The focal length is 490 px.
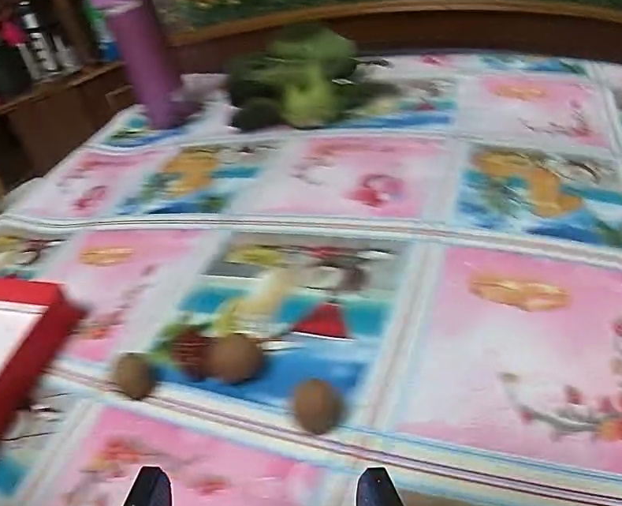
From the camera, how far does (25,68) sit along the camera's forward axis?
1.495 meters

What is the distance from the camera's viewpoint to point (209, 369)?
0.216m

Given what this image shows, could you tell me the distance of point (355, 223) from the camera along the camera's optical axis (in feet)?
1.004

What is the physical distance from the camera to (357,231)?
0.298 meters

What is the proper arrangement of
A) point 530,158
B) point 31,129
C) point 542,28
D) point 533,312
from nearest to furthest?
point 533,312
point 530,158
point 542,28
point 31,129

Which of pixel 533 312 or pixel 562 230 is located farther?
pixel 562 230

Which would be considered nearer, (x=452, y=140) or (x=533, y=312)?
(x=533, y=312)

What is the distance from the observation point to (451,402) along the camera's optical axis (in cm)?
19.0

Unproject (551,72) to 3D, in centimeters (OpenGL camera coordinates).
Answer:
(25.8, 20.5, -45.5)

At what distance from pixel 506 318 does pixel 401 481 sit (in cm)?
9.9

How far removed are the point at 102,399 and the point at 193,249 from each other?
12.6 cm

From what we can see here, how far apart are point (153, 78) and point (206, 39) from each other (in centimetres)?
88.9

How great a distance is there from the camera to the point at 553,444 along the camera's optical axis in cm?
16.4

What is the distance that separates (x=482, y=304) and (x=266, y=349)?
0.360 ft

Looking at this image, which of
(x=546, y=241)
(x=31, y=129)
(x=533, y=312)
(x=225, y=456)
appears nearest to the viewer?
(x=225, y=456)

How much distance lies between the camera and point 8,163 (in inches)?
74.52

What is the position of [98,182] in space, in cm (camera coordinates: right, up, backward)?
(-21.8, 8.1, -47.4)

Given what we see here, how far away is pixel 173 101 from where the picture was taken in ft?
1.796

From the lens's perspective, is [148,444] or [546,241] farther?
[546,241]

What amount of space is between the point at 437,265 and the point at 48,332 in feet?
0.749

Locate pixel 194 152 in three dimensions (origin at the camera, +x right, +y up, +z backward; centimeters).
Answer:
(-11.2, 10.2, -46.7)

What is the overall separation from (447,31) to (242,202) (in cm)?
99.3

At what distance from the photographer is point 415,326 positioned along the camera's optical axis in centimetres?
22.8
